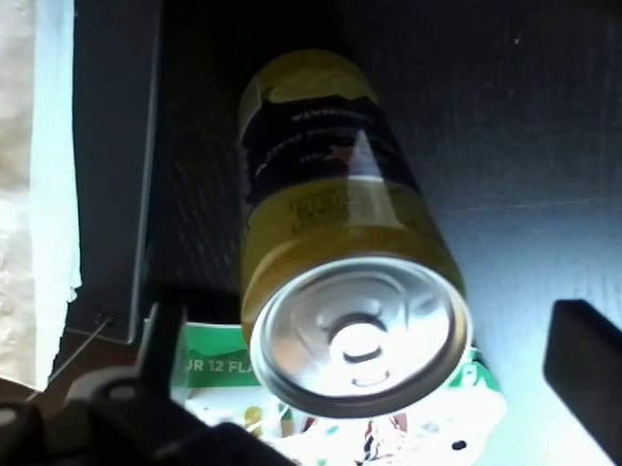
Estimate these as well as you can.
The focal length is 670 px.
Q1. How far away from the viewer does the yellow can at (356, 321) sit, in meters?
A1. 0.160m

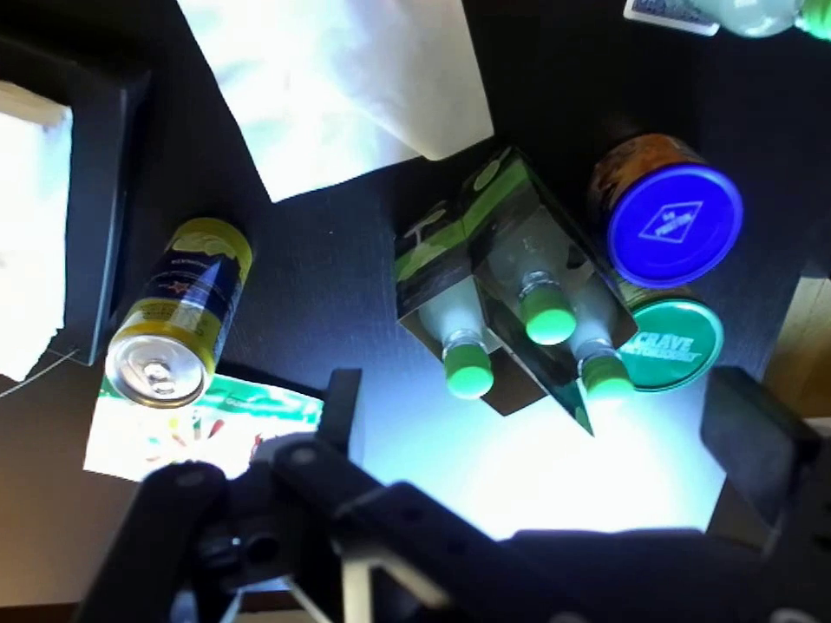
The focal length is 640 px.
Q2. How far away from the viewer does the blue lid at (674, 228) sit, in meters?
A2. 0.409m

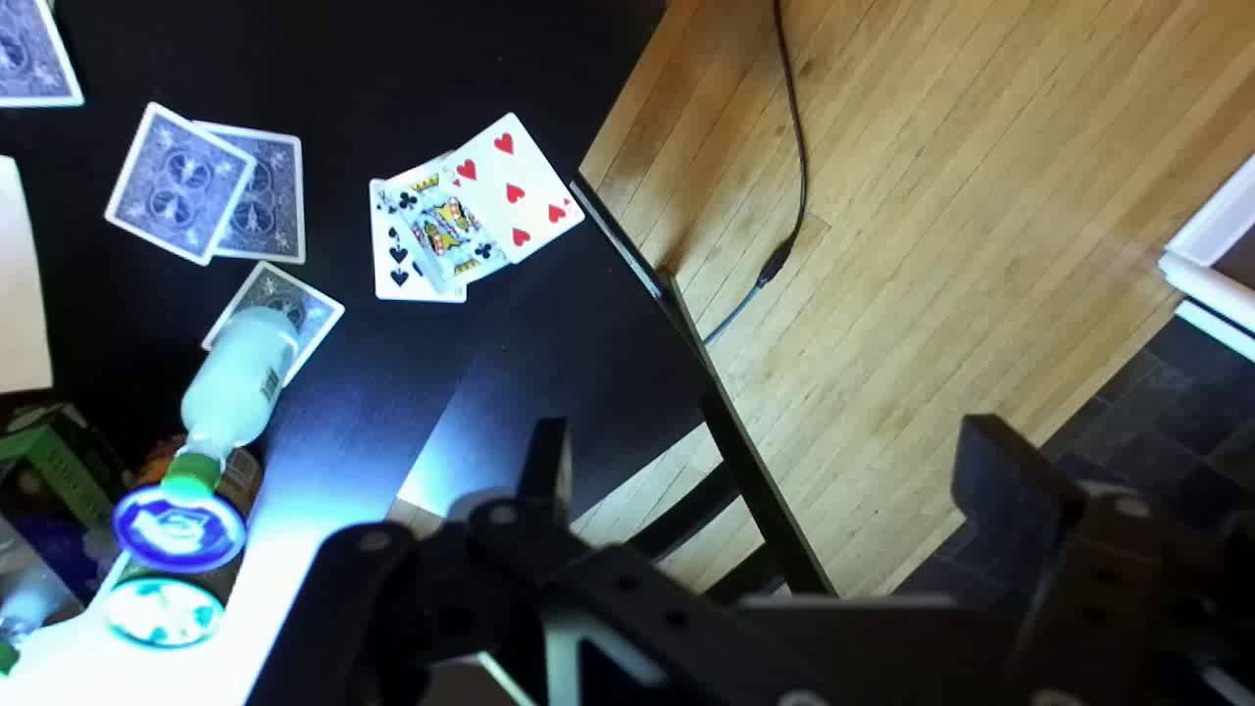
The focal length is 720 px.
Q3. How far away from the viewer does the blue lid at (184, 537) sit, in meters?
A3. 0.533m

